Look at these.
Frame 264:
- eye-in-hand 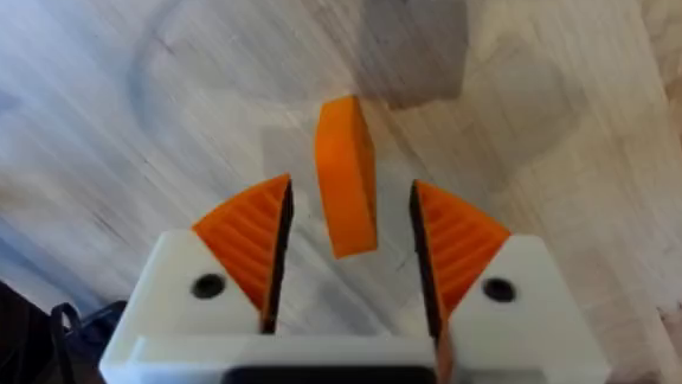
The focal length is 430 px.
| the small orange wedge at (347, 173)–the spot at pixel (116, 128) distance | 157mm |
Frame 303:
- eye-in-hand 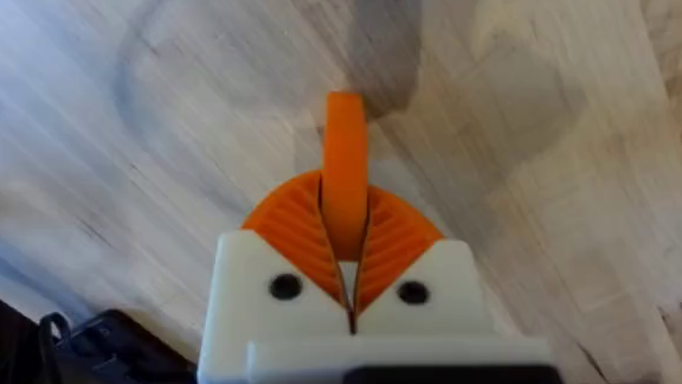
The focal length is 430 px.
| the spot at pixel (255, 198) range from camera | 271mm |
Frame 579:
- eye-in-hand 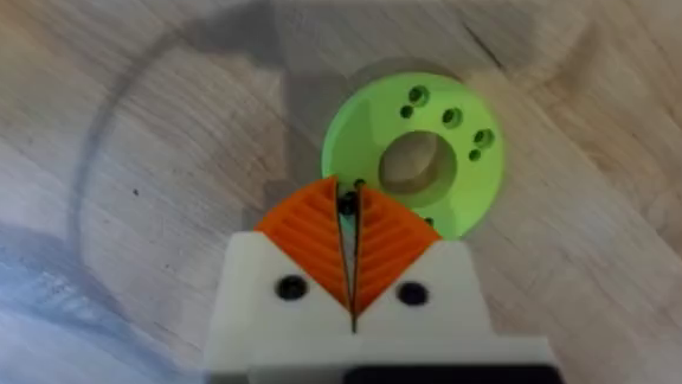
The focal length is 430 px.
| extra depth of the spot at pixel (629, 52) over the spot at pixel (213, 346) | 95mm |
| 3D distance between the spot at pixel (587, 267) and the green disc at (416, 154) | 130mm |
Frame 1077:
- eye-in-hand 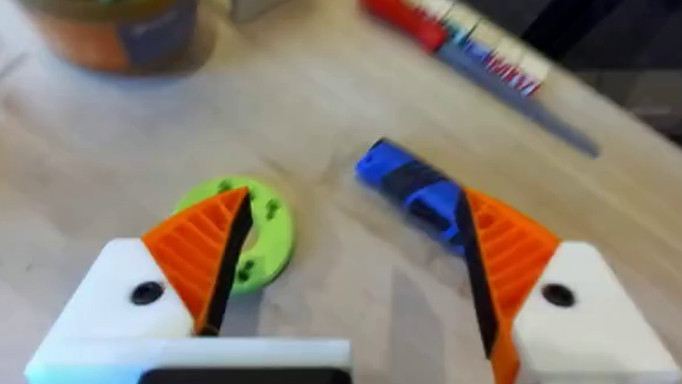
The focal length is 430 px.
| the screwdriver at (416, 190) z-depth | 343mm |
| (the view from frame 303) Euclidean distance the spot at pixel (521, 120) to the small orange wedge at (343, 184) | 117mm |
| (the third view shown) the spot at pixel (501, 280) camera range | 250mm |
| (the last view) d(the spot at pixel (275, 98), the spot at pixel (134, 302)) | 295mm |
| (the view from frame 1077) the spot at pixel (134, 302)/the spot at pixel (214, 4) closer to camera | The spot at pixel (134, 302) |
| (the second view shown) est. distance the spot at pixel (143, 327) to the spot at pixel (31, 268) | 89mm |
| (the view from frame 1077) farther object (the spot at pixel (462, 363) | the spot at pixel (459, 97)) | The spot at pixel (459, 97) |
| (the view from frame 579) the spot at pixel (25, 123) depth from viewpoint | 193mm |
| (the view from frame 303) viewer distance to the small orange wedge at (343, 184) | 185mm |
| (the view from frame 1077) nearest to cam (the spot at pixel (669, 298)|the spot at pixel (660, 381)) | The spot at pixel (660, 381) |
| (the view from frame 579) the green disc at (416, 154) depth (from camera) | 217mm |
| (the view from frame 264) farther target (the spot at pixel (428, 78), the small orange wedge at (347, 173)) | The spot at pixel (428, 78) |
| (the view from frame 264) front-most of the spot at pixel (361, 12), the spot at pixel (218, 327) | The spot at pixel (218, 327) |
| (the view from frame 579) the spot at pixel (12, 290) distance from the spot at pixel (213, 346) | 156mm |
